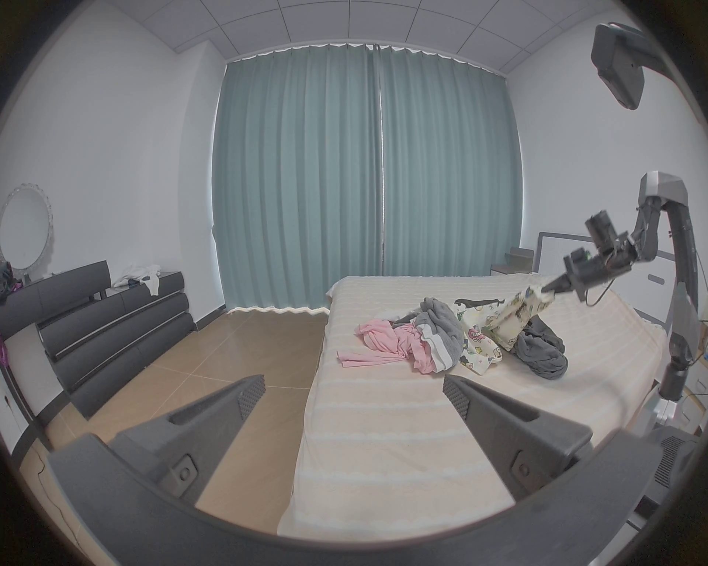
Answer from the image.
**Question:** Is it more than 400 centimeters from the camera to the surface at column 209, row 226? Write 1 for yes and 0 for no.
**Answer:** 0

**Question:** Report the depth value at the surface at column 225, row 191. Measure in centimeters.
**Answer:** 155.5 centimeters

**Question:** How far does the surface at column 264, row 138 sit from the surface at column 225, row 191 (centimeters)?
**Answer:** 64.6 centimeters

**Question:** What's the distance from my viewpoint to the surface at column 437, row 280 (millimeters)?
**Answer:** 1379 millimeters

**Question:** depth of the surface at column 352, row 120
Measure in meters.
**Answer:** 1.437 meters

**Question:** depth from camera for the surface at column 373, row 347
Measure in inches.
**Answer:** 22.1 inches

